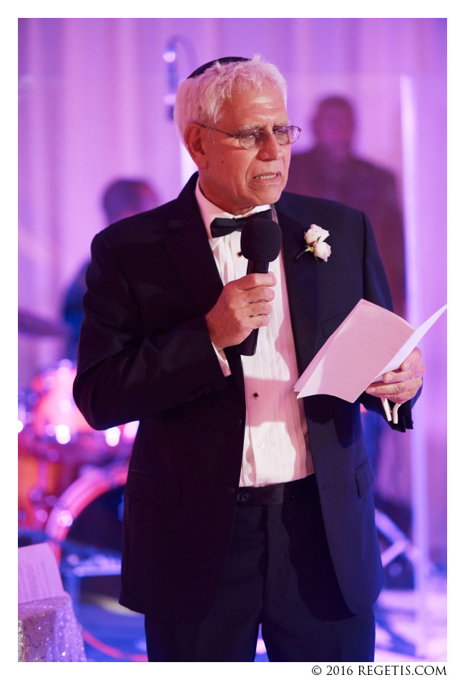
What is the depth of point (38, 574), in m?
4.789
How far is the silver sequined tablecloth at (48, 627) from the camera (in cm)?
442.2
